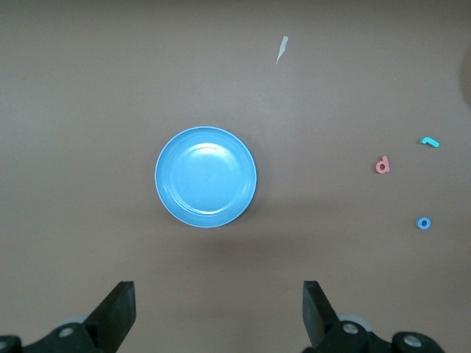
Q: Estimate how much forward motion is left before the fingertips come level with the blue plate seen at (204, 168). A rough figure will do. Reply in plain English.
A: Around 411 millimeters to go.
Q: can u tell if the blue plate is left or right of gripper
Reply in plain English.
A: From what I can see, left.
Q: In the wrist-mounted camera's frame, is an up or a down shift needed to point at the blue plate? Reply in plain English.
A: Up, in its own frame.
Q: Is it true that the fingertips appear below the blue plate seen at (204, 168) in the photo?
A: Yes.
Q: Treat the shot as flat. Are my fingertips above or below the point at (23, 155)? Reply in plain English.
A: In the shot, the fingertips are below the point at (23, 155).
